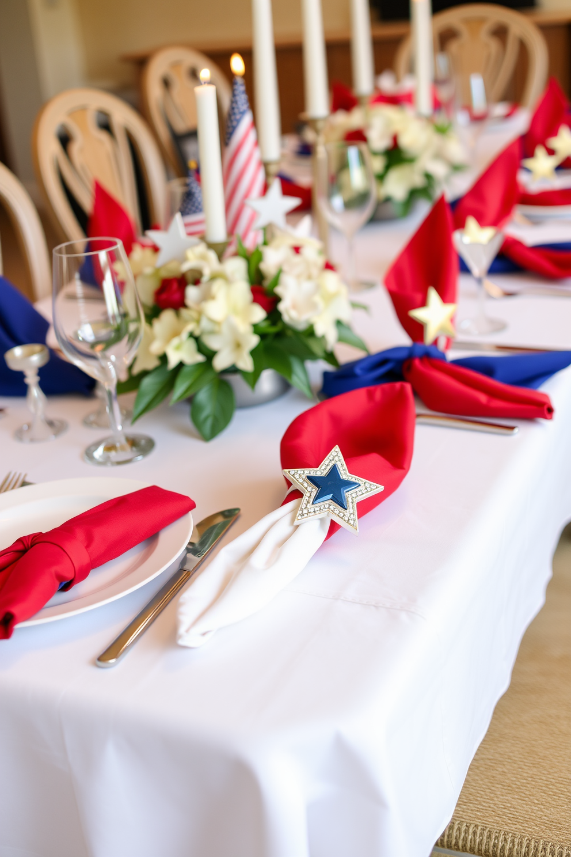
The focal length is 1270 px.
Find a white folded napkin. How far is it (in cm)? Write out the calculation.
Position in the image: (248, 572)
Edges: (176, 637), (327, 518)
Size in pixels = √((327 - 176)² + (637 - 518)²) = 192 px
Physical size ≈ 14.3 cm
Distance from the camera = focal length × physical size / size in pixels = 1270 × 14.3 / 192 = 94.6 cm
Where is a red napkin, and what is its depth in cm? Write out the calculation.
Position in the image: (357, 438)
Edges: (282, 457), (414, 424)
Size in pixels = √((414 - 282)² + (457 - 424)²) = 136 px
Physical size ≈ 11.7 cm
Distance from the camera = focal length × physical size / size in pixels = 1270 × 11.7 / 136 = 109.3 cm
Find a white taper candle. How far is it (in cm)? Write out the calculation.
Position in the image: (210, 163)
Edges: (201, 72), (217, 242)
Size in pixels = √((217 - 201)² + (242 - 72)²) = 171 px
Physical size ≈ 16.1 cm
Distance from the camera = focal length × physical size / size in pixels = 1270 × 16.1 / 171 = 119.6 cm
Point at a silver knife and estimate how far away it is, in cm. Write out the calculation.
Position in the image: (172, 584)
Edges: (105, 665), (232, 509)
Size in pixels = √((232 - 105)² + (665 - 509)²) = 201 px
Physical size ≈ 15.4 cm
Distance from the camera = focal length × physical size / size in pixels = 1270 × 15.4 / 201 = 97.3 cm
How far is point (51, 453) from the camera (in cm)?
120.3
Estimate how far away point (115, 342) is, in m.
1.12
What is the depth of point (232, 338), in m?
1.18
